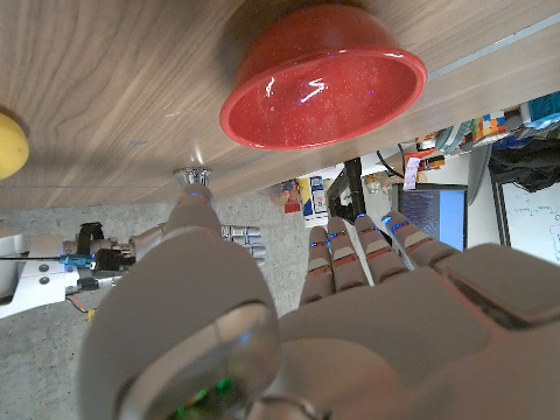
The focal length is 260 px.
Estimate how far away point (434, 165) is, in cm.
171.3
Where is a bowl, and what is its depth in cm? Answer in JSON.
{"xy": [329, 81], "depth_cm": 25.2}
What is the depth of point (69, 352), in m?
0.630
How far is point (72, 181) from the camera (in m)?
0.466
